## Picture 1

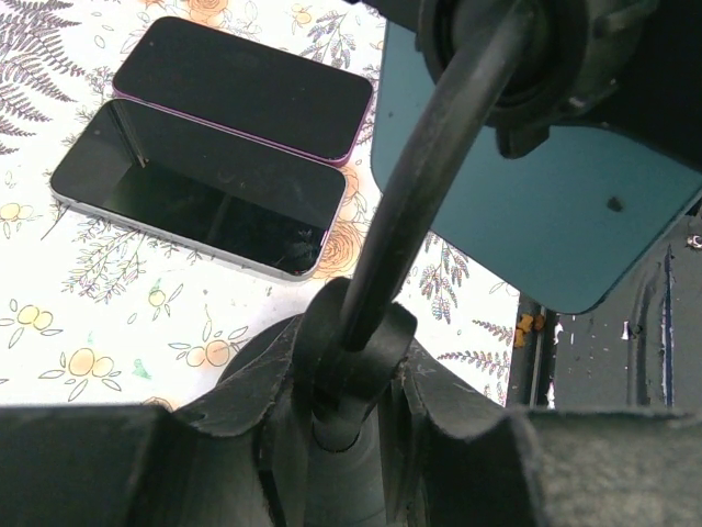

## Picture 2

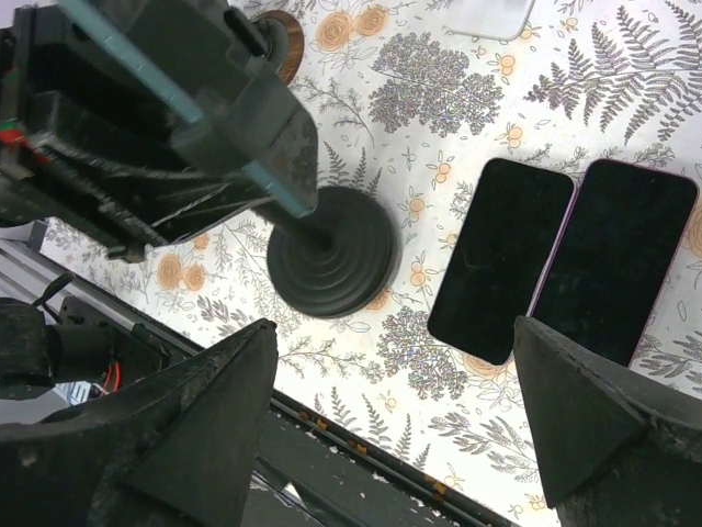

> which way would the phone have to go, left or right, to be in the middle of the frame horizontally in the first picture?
right
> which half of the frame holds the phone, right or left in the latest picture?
right
